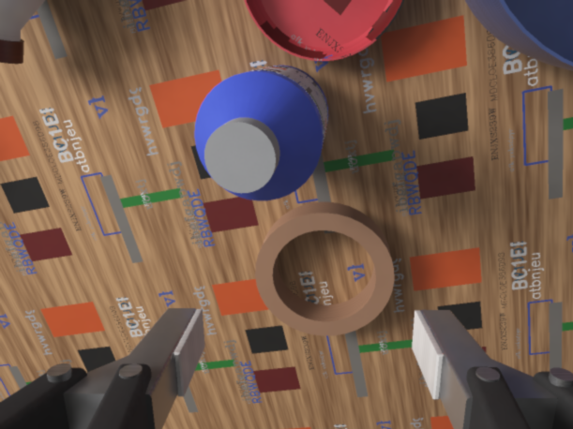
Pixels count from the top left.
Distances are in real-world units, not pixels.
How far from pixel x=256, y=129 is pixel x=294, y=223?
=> 0.138 m.
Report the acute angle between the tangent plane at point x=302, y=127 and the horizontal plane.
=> 54 degrees.
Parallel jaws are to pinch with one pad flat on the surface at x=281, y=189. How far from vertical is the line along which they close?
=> 54 degrees.
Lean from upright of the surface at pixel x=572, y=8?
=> 90 degrees.
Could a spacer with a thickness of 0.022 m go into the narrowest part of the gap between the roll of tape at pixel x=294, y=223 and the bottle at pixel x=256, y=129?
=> Yes.
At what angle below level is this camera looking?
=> 68 degrees.
